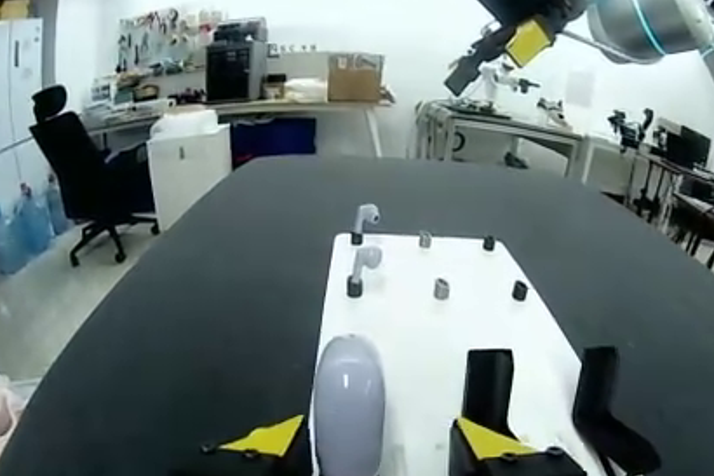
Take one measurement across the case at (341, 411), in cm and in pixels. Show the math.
Real size ≈ 2.3 cm
Endpoints: (312, 411), (385, 411)
Size in the image = 385 - 312 = 73 px
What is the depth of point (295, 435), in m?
0.10
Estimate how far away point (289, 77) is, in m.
2.44
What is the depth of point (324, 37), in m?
2.42
